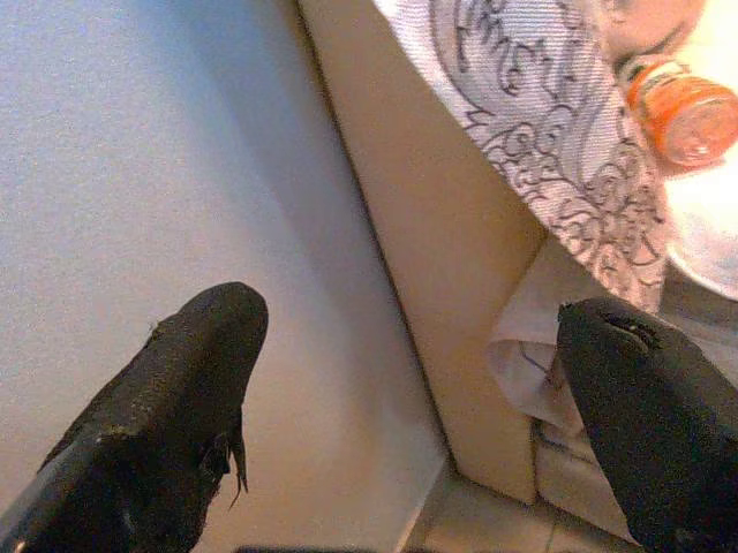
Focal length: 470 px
direct distance the bottle near (682, 110)–the spot at pixel (254, 273)	326mm
the spot at pixel (254, 273) rearward offset from the spot at pixel (42, 242)	106mm
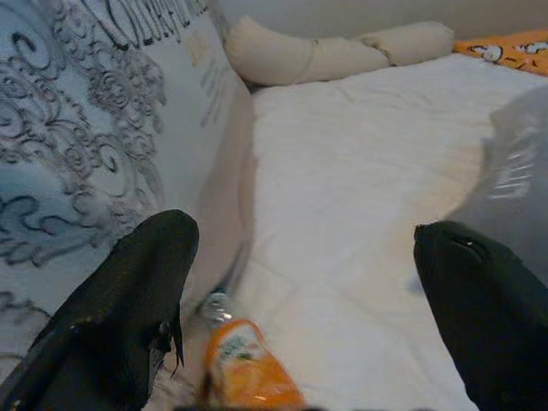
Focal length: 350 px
direct distance the spot at pixel (263, 61)–the small orange-labelled plastic bottle near (244, 372)	877mm
the spot at pixel (263, 61) rearward offset from the spot at pixel (286, 214)	474mm
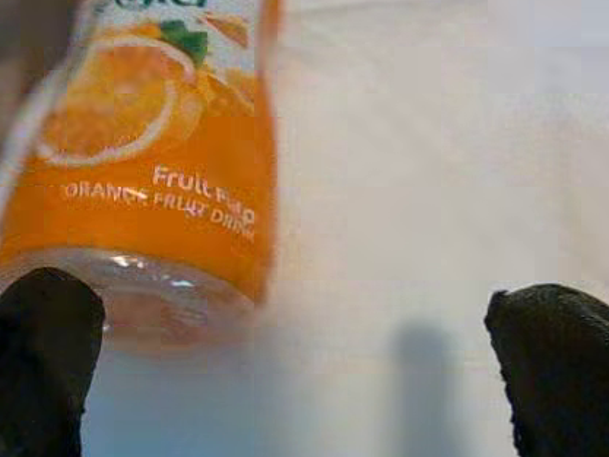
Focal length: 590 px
direct distance the spot at pixel (497, 29)–the orange drink bottle near (145, 126)	137mm
the spot at pixel (497, 29) rearward offset from the spot at pixel (89, 263)	97mm
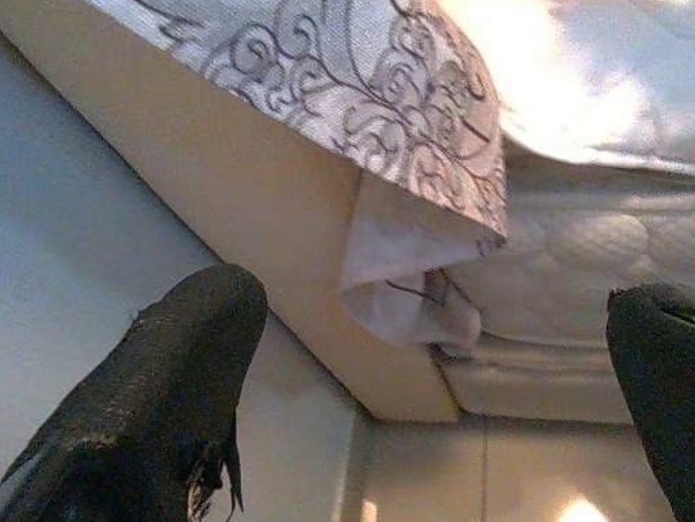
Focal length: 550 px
direct distance the spot at pixel (146, 129)–the spot at pixel (641, 327)	287mm
the spot at pixel (543, 224) rearward offset from the spot at pixel (641, 327)	282mm
